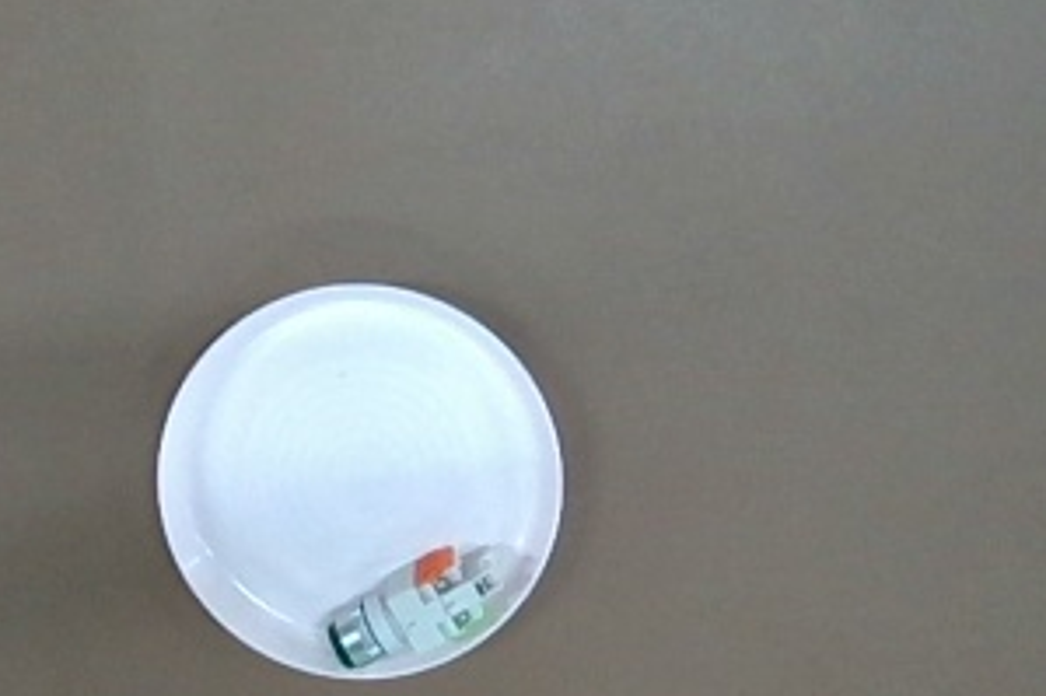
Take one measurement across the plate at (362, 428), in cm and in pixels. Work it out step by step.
Real span ≈ 18.5 cm
Edge pixels: (159, 482), (561, 482)
Span in the image = 561 - 159 = 402 px
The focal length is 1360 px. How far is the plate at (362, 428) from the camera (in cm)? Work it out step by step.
Depth = focal length * real span / span in the image = 1360 * 18.5 / 402 = 62.6 cm
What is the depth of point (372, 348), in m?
0.622
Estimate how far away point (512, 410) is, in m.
0.621
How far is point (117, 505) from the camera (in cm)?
64.0
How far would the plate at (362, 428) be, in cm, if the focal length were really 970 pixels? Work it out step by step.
Depth = focal length * real span / span in the image = 970 * 18.5 / 402 = 44.6 cm
